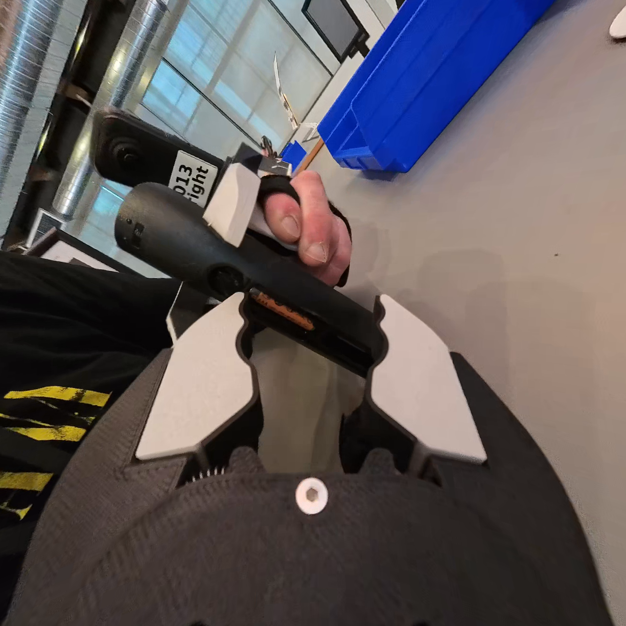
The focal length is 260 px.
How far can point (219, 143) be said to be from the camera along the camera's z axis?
447.0cm

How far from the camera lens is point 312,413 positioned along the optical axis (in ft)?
0.73

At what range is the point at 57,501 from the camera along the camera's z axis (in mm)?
51

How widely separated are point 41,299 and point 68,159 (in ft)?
17.74

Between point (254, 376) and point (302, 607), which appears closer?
point (302, 607)

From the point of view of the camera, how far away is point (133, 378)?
287 mm

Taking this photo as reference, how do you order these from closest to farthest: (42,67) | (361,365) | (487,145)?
(361,365)
(487,145)
(42,67)

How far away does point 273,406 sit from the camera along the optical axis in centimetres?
28.1

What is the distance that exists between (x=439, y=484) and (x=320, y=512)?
2.7 cm

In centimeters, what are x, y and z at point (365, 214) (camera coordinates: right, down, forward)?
(7.2, -13.4, 35.8)

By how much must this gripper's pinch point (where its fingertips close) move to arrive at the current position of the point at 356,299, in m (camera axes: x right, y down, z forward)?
(0.044, -0.005, 0.119)

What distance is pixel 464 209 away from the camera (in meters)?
0.21

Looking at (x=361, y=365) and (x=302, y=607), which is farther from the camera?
(x=361, y=365)

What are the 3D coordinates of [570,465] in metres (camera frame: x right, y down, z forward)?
(0.092, 0.054, 0.094)

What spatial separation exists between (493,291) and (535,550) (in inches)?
5.32

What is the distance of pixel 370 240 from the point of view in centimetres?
30.6

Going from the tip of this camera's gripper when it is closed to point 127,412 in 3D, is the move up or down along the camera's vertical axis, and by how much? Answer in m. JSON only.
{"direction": "down", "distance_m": 0.034}

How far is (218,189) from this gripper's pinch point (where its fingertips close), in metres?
0.07

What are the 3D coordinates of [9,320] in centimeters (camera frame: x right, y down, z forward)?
(-29.8, 0.7, 25.8)

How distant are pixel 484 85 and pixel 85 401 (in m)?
0.53

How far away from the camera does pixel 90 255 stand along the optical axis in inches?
27.55

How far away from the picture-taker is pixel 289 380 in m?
0.28

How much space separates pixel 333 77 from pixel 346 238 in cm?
548.5

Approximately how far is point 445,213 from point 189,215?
8.03 inches

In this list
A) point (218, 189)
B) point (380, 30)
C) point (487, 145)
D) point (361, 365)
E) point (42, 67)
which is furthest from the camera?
point (380, 30)

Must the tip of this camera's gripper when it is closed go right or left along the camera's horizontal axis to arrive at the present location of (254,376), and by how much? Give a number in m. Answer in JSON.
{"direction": "left", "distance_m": 0.018}

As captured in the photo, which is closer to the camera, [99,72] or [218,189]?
[218,189]
